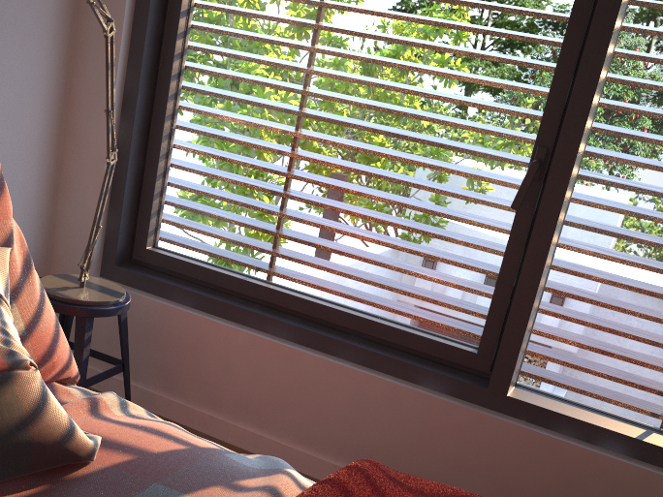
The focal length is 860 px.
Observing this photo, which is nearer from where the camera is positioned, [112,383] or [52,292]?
[52,292]

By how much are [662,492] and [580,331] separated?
51 centimetres

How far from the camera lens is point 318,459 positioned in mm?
2825

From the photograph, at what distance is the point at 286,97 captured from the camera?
2924 mm

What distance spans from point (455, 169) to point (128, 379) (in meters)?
1.28

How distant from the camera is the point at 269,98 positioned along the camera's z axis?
2948mm

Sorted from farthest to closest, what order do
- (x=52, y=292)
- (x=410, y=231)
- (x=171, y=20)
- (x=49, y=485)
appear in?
(x=171, y=20)
(x=410, y=231)
(x=52, y=292)
(x=49, y=485)

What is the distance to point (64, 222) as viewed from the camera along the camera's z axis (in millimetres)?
3130

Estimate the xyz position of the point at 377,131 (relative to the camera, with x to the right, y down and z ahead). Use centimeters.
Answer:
(15, -37, 282)

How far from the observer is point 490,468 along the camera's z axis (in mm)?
2615

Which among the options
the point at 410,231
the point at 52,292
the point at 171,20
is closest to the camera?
the point at 52,292

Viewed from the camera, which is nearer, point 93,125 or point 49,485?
point 49,485

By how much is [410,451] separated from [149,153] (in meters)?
1.40

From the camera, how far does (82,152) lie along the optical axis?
3059 millimetres

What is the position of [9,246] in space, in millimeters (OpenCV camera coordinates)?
(-745, -6, 1946)

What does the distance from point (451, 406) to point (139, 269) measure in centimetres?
126

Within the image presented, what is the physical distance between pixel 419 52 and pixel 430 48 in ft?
0.12

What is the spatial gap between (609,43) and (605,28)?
4 cm

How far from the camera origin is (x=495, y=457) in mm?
2606

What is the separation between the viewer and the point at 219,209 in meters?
3.07

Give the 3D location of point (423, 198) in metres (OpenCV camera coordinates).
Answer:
(0.29, -0.16, 2.78)

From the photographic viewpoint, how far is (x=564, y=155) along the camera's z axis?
2.49m
